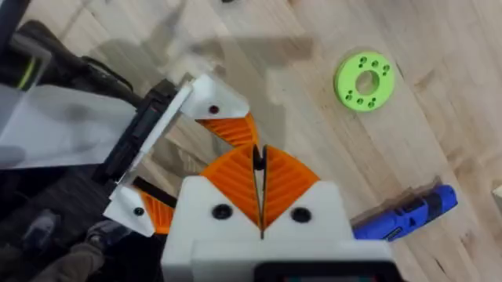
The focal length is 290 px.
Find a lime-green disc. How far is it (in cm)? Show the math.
Pixel: (369, 63)
Edges: (342, 103), (386, 59)
Apparent size = √((386 - 342)² + (103 - 59)²) = 62 px
Physical size ≈ 8.7 cm
Distance = focal length × physical size / apparent size = 290 × 8.7 / 62 = 40.7 cm
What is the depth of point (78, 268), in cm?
117.7
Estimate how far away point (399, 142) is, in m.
0.480
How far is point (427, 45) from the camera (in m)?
0.436
